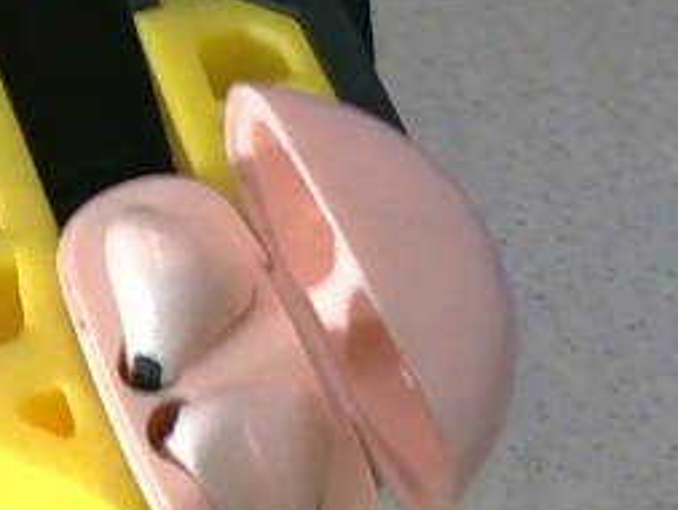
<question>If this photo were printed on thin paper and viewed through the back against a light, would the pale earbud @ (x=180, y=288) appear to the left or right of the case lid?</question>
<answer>right</answer>
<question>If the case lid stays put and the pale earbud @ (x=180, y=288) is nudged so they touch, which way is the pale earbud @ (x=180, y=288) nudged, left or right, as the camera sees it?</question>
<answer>right</answer>
